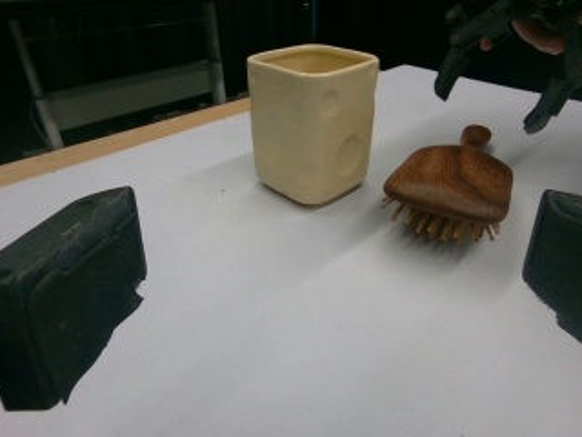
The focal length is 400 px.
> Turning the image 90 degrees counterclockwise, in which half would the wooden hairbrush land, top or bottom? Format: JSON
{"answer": "top"}
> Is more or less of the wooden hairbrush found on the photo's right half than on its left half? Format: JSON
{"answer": "more"}
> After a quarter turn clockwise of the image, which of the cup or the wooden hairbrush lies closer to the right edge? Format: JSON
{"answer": "the cup"}
